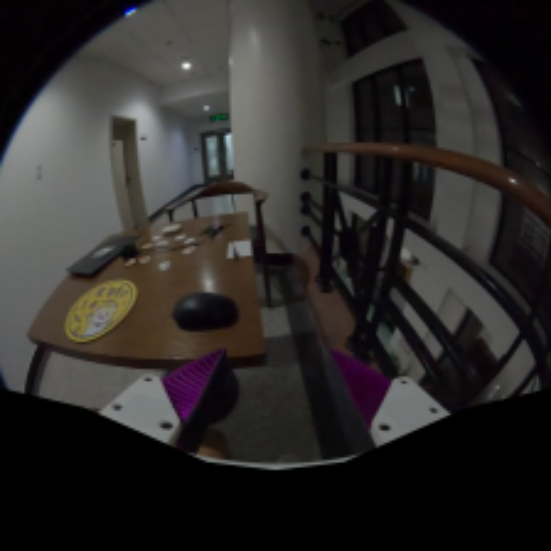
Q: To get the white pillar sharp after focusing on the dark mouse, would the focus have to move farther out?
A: yes
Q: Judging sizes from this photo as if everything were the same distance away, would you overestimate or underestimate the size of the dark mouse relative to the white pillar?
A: overestimate
